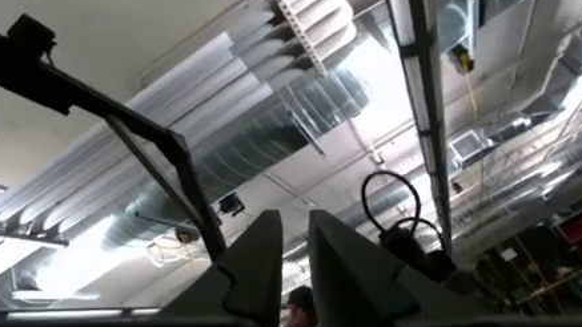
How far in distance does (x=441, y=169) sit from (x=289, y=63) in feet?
7.57

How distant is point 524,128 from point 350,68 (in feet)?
13.26

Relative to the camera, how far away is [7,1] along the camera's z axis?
1829 mm

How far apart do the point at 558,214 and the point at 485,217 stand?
106.0 cm

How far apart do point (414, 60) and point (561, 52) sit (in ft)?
12.28

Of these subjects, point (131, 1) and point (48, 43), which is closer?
point (48, 43)

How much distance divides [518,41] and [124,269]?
4.59 metres

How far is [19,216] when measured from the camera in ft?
7.97

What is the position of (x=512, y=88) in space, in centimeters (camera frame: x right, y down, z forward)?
(262.5, -90.3, 533.3)

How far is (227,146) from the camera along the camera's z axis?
9.641 ft

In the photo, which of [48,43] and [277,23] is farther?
[277,23]

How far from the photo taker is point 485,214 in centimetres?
713.4

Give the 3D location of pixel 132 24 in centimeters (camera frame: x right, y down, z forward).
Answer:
(-85.1, -74.6, 223.3)

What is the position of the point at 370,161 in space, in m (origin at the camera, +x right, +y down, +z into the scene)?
(0.957, -0.028, 5.347)

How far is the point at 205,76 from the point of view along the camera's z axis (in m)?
2.14

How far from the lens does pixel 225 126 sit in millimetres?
2727

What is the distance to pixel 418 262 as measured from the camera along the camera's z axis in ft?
1.89

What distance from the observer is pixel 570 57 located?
4979 mm

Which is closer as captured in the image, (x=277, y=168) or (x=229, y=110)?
(x=229, y=110)

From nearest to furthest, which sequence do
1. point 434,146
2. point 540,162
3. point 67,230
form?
point 67,230, point 434,146, point 540,162

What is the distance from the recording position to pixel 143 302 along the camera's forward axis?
5.23 m

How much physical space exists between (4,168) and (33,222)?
51.2 cm

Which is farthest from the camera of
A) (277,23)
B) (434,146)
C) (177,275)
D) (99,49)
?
(177,275)
